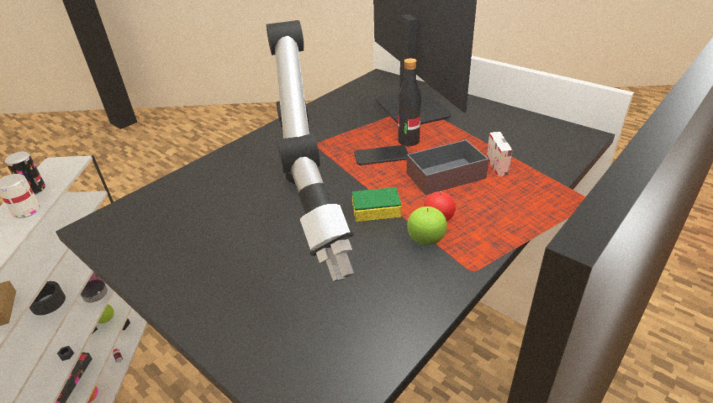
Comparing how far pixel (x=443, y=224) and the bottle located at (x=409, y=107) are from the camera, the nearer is pixel (x=443, y=224).
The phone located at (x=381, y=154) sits 51.2 inches from the camera.
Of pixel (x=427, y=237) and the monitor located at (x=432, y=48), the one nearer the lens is pixel (x=427, y=237).
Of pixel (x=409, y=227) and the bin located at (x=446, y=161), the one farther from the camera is the bin located at (x=446, y=161).
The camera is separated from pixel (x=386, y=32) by 61.7 inches.
